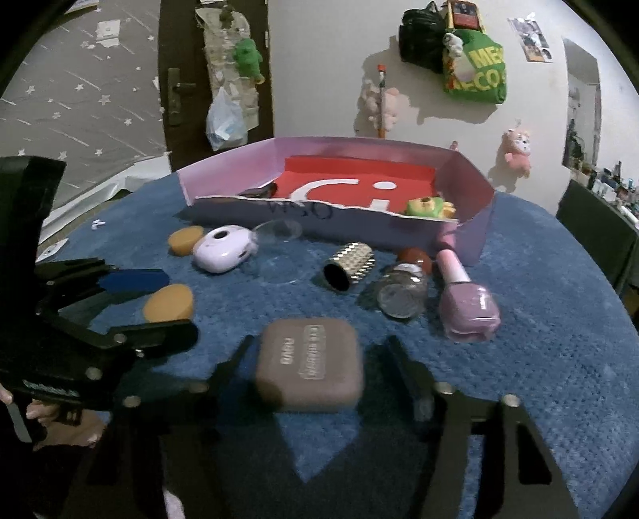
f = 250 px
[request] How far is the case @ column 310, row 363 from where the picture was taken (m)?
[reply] 0.100 meters
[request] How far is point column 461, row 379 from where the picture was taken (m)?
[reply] 0.104 meters
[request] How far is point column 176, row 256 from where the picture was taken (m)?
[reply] 0.209 meters
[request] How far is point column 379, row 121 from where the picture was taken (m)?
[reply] 1.006 meters
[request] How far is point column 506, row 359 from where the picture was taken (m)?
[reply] 0.107 meters
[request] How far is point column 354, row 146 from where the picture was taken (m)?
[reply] 0.350 meters
